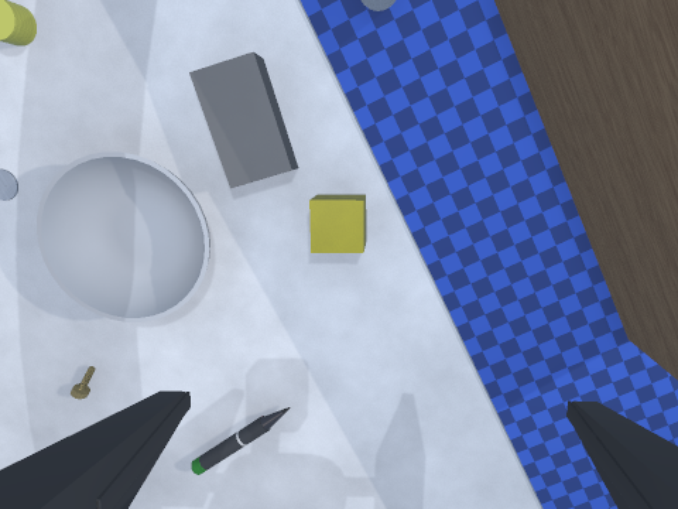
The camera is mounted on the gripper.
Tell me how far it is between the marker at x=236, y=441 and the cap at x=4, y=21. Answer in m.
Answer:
0.31
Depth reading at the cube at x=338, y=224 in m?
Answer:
0.29
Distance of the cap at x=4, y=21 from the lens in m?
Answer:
0.30
